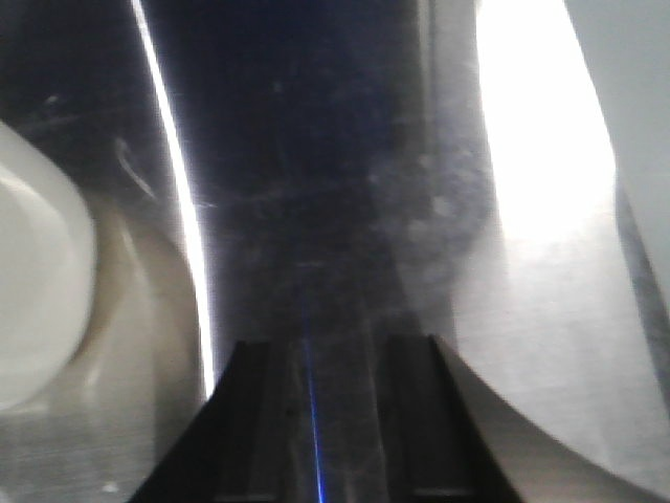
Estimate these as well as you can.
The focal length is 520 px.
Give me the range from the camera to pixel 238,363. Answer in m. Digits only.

0.103

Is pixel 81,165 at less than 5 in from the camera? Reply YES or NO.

NO

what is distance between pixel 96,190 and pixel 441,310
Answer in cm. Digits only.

19.6

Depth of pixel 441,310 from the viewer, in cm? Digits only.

24.1

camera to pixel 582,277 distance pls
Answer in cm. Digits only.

23.8

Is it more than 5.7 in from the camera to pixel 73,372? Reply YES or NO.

YES

